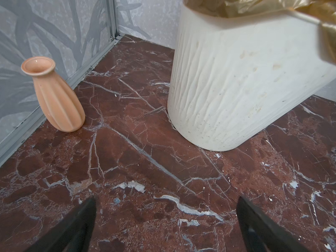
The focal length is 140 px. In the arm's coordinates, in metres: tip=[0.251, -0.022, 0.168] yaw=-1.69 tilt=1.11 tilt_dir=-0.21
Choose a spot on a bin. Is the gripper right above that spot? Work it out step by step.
Bin: pixel (237, 87)
Going straight down, the gripper lands at: (145, 224)
Offset right in the picture ≈ 0.092 m
Offset up in the picture ≈ 0.126 m
Picture right, in the arm's axes = (cos(yaw), sin(yaw)) = (cos(-1.69), sin(-1.69)) = (-0.119, -0.993)
Picture up, in the arm's axes = (-sin(yaw), cos(yaw)) = (0.993, -0.119)
Move = offset right × picture right + offset up × picture up = 0.092 × (-0.119, -0.993) + 0.126 × (0.993, -0.119) = (0.114, -0.106) m
New position = tip + move = (0.251, -0.022) + (0.114, -0.106) = (0.365, -0.128) m
Distance to move = √(0.114² + (-0.106)²) = 0.156 m
Lined up (within 0.02 m)? 0.156 ≥ 0.02, so no
